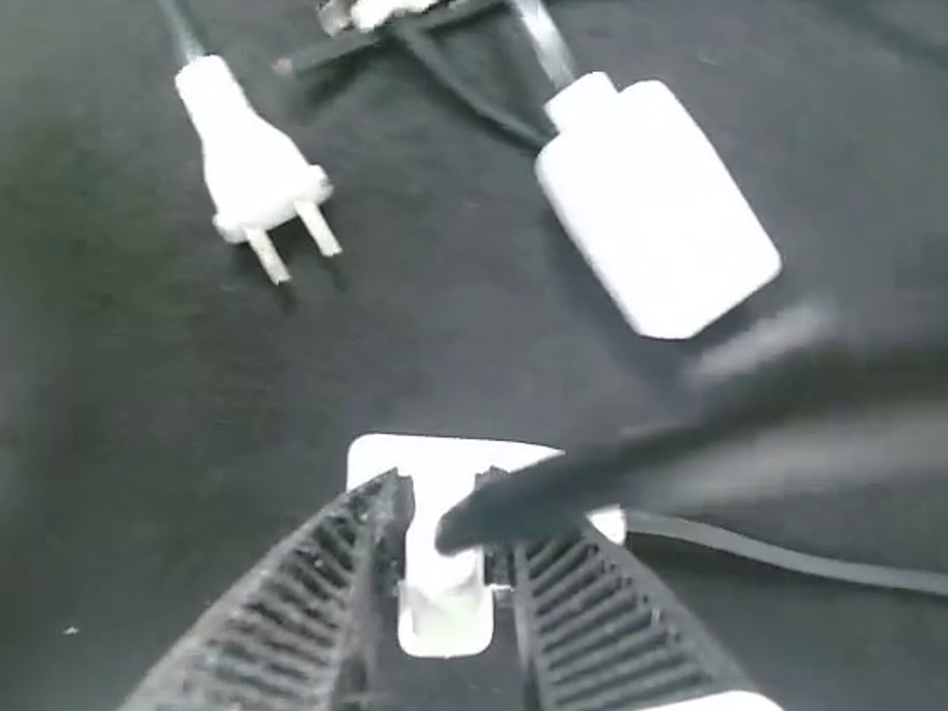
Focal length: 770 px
Question: Edge to edge, how wide is the white outlet socket? Answer in mm.
Answer: 35 millimetres

Question: How long is it, the white outlet socket? Answer in mm.
Answer: 59 millimetres

Question: Which is closest to the camera between the loose two-prong plug near (253, 170) and the small white plug near (441, 592)?
Answer: The small white plug

